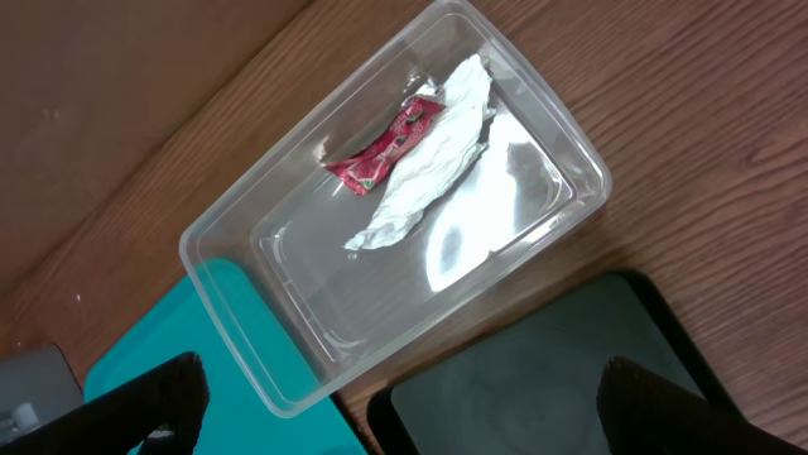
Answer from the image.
Is the red wrapper on the left or right of the gripper as seen in the photo?
Left.

i need the depth for the red wrapper
Give it in cm.
39.1 cm.

